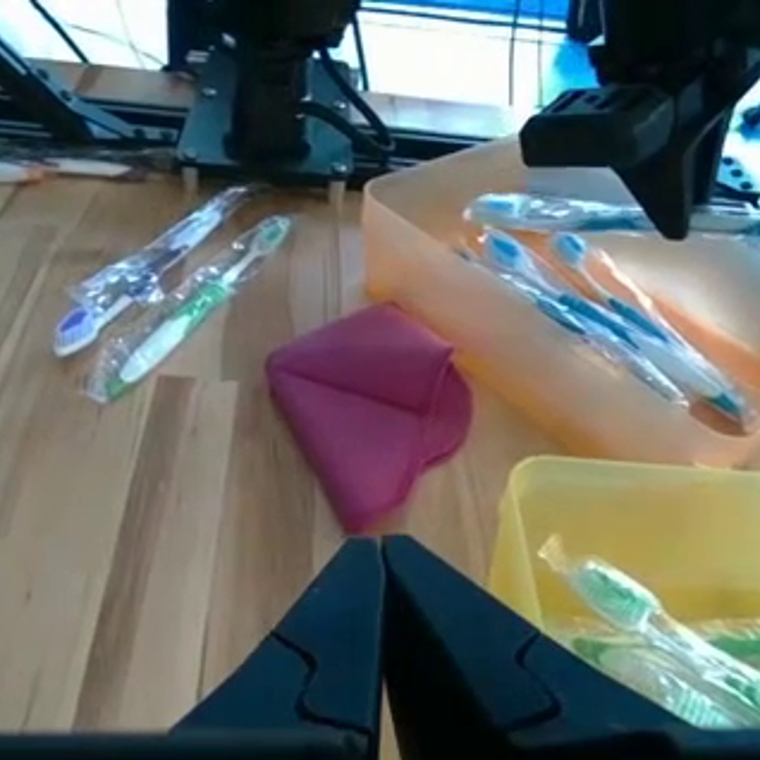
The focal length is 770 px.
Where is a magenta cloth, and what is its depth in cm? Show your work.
Location: (366, 385)
Endpoints: (301, 450), (452, 367)
Apparent size = sqrt((452 - 301)^2 + (450 - 367)^2) = 172 px
Physical size ≈ 9.1 cm
Depth = focal length * physical size / apparent size = 770 * 9.1 / 172 = 40.7 cm
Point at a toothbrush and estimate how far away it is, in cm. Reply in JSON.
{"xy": [218, 278], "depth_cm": 48.6}
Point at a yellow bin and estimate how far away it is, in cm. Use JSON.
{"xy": [713, 534], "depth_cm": 32.7}
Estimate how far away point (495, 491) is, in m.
0.383
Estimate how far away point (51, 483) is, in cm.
36.0
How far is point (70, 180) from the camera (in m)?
0.553
